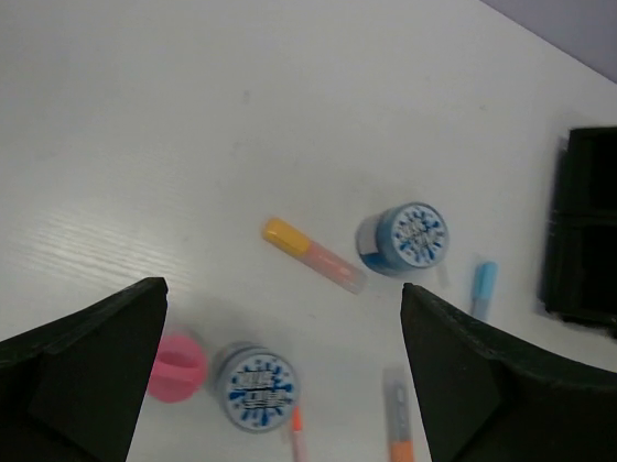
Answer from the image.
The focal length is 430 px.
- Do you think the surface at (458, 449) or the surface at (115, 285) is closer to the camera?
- The surface at (458, 449).
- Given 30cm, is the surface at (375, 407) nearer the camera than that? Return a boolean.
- False
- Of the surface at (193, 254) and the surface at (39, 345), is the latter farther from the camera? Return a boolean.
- False
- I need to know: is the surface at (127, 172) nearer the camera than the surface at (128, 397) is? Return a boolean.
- False
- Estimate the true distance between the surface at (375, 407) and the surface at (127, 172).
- 33.3cm.
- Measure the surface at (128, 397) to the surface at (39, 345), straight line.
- 4.0cm.
